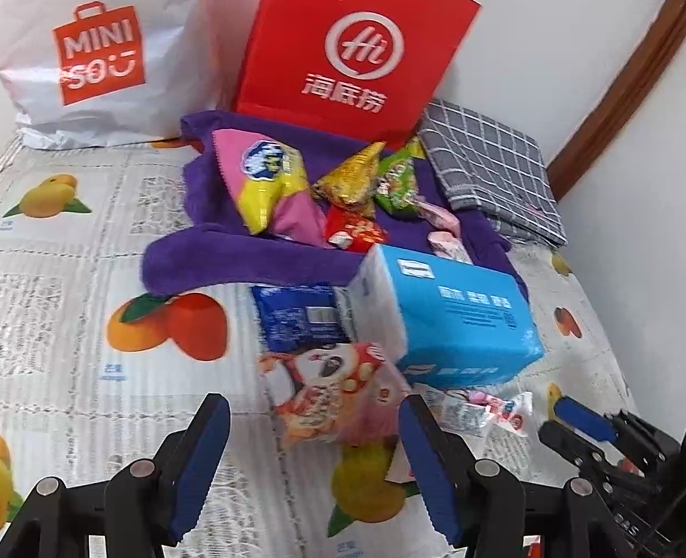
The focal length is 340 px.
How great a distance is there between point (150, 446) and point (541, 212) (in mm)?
637

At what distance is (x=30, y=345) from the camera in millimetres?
145

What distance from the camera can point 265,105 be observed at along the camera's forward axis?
35.0cm

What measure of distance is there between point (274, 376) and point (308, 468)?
2.34 inches

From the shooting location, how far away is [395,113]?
1.284ft

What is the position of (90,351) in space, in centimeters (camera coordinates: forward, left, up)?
(16.5, 15.3, -4.1)

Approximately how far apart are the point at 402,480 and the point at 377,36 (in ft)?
1.331

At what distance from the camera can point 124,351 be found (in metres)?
0.175

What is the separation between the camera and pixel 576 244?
66.0 cm

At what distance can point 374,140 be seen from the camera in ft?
1.364

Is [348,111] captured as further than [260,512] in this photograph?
Yes

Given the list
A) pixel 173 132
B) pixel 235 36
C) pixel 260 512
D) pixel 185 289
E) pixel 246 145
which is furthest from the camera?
pixel 235 36

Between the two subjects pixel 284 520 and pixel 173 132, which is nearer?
pixel 284 520

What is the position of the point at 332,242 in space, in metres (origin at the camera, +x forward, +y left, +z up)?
(0.282, 0.009, 0.030)

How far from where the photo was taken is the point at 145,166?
0.931ft

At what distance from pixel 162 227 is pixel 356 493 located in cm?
24.1

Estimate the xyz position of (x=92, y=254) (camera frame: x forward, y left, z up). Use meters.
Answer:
(0.205, 0.184, 0.023)

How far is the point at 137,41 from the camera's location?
8.38 inches

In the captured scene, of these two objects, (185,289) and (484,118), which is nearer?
(185,289)

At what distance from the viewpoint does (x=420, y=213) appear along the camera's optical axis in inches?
15.17

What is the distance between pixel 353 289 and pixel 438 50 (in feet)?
1.000

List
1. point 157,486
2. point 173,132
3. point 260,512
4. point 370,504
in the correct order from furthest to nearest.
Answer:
point 173,132, point 370,504, point 260,512, point 157,486

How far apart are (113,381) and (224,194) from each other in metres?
0.163
